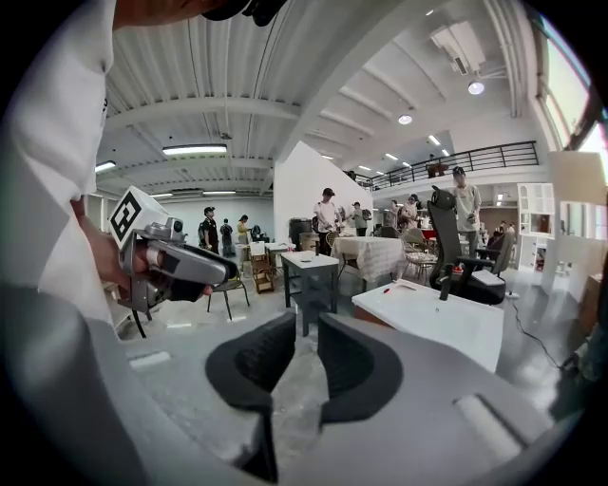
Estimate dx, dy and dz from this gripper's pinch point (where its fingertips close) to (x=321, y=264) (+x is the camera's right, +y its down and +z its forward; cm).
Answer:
(17.3, 15.4, 130.1)

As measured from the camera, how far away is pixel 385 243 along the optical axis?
1.439 meters

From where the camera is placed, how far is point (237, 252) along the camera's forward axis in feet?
19.307

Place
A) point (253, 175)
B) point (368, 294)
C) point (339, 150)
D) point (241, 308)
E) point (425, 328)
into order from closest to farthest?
point (425, 328) < point (368, 294) < point (241, 308) < point (253, 175) < point (339, 150)

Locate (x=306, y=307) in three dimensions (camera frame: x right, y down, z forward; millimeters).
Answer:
(16, 638, 1373)

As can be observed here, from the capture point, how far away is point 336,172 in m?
4.557

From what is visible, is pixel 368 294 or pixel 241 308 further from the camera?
pixel 241 308

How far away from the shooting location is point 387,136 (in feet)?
17.751

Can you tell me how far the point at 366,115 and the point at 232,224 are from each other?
7168 mm

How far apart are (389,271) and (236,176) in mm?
5014

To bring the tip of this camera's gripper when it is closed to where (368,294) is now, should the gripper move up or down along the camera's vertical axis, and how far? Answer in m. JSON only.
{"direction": "down", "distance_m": 0.211}

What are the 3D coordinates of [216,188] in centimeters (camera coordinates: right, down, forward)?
(-344.6, -214.8, 488.7)

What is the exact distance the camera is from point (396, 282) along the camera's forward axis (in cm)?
78.8

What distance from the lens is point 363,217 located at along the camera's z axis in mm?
4878

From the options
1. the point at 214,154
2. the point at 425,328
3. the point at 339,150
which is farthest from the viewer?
the point at 339,150

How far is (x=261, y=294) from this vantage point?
7.820 feet

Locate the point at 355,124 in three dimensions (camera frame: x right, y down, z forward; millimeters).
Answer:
(2243, -5237, 5084)

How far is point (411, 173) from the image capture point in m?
5.386

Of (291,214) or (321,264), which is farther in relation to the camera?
(291,214)

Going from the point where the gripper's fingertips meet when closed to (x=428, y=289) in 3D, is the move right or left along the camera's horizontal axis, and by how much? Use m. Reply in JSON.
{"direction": "right", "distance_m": 0.702}

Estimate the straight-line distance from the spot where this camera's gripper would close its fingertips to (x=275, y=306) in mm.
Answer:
2154

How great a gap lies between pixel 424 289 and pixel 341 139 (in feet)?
24.877

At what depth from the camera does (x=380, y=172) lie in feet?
22.006

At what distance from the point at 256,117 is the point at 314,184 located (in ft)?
8.007

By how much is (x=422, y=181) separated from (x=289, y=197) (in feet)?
18.514

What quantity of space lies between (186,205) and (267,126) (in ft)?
15.894

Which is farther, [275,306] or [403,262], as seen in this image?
[275,306]
